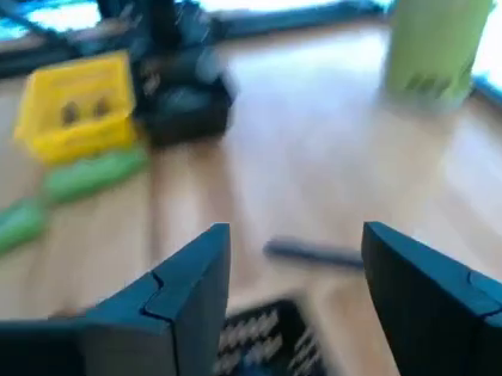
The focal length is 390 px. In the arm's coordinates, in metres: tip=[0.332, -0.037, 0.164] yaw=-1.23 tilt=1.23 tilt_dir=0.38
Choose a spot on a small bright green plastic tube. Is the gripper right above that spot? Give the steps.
Small bright green plastic tube: pixel (92, 174)
Spot straight below the gripper: below the picture
Offset right in the picture: about -0.198 m
Offset up in the picture: about 0.214 m
Picture right, in the arm's axes = (cos(yaw), sin(yaw)) = (cos(-1.23), sin(-1.23)) = (0.334, -0.942)
Picture up, in the arm's axes = (-sin(yaw), cos(yaw)) = (0.942, 0.334)
Move = offset right * picture right + offset up * picture up = -0.198 * (0.334, -0.942) + 0.214 * (0.942, 0.334) = (0.135, 0.258) m
Goal = tip + move = (0.332, -0.037) + (0.135, 0.258) = (0.467, 0.221) m
Length of the move = sqrt(0.135^2 + 0.258^2) = 0.291 m
Lined up (within 0.02 m)? 0.291 >= 0.02, so no
